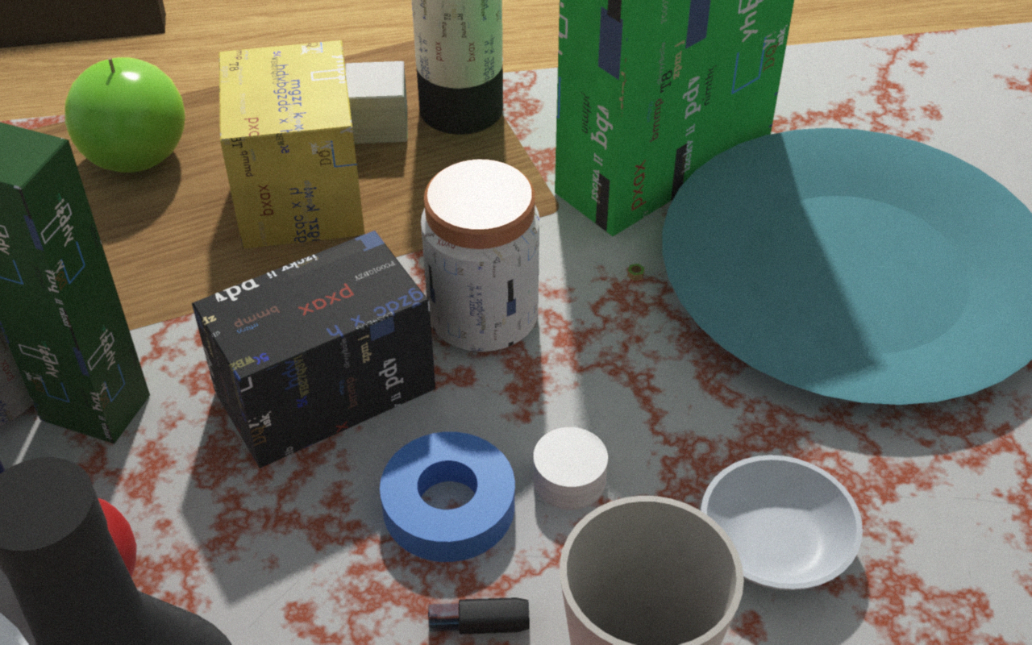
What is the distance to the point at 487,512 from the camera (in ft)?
2.253

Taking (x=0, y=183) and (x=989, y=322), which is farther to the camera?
(x=989, y=322)

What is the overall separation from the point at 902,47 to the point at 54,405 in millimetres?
656

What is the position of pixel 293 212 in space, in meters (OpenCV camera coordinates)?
(-0.139, -0.069, 0.832)

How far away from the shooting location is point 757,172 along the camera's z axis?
87.8cm

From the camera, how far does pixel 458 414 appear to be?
2.478 ft

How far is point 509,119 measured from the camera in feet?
3.075

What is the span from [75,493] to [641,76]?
0.499 meters

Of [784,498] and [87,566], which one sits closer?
[87,566]

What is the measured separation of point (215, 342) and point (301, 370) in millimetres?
47

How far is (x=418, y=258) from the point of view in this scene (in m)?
0.842

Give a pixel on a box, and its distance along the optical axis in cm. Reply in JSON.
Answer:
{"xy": [289, 143], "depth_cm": 79.2}

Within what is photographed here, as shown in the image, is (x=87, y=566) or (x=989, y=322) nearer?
(x=87, y=566)

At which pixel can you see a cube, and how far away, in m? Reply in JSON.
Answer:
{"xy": [377, 101], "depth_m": 0.893}

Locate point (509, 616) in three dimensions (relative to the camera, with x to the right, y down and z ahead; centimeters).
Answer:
(-0.3, 14.5, 65.4)

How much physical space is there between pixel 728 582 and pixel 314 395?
257 mm

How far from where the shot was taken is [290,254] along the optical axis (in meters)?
0.845

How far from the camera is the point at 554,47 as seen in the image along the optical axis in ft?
7.544

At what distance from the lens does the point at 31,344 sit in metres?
0.697
